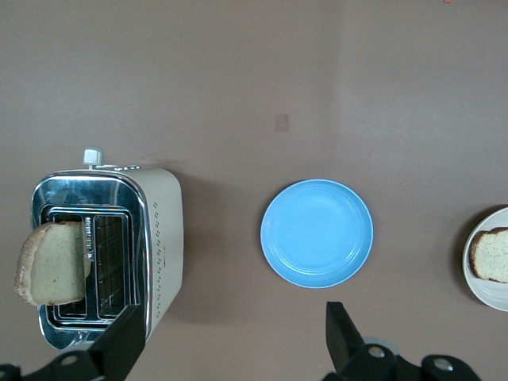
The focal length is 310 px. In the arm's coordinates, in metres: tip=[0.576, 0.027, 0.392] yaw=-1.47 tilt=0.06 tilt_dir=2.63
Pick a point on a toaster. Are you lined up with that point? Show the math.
Toaster: pixel (128, 206)
Spot straight below the gripper: (258, 198)
Offset right in the picture ≈ -0.156 m
Offset up in the picture ≈ 0.019 m (measured in the arm's xy plane; from this camera angle, the point appears below the landing spot)
Picture right, in the arm's axes = (cos(yaw), sin(yaw)) = (cos(-1.47), sin(-1.47)) = (0.101, -0.995)
Picture up, in the arm's axes = (-sin(yaw), cos(yaw)) = (0.995, 0.101)
Move = offset right × picture right + offset up × picture up = -0.156 × (0.101, -0.995) + 0.019 × (0.995, 0.101) = (0.003, 0.157) m
Target = tip + move = (0.576, 0.027) + (0.003, 0.157) = (0.579, 0.184) m
Distance to move = √(0.003² + 0.157²) = 0.157 m
Lined up (within 0.02 m)? 0.157 ≥ 0.02, so no
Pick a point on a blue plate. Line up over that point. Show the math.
Blue plate: pixel (316, 225)
Spot straight below the gripper: (258, 198)
Offset right in the picture ≈ 0.104 m
Offset up in the picture ≈ -0.052 m
Picture right, in the arm's axes = (cos(yaw), sin(yaw)) = (cos(-1.47), sin(-1.47)) = (0.101, -0.995)
Picture up, in the arm's axes = (-sin(yaw), cos(yaw)) = (0.995, 0.101)
Move = offset right × picture right + offset up × picture up = 0.104 × (0.101, -0.995) + (-0.052) × (0.995, 0.101) = (-0.041, -0.109) m
Target = tip + move = (0.576, 0.027) + (-0.041, -0.109) = (0.535, -0.082) m
Distance to move = √((-0.041)² + (-0.109)²) = 0.116 m
Lined up before the move (within 0.02 m)? 0.116 ≥ 0.02, so no
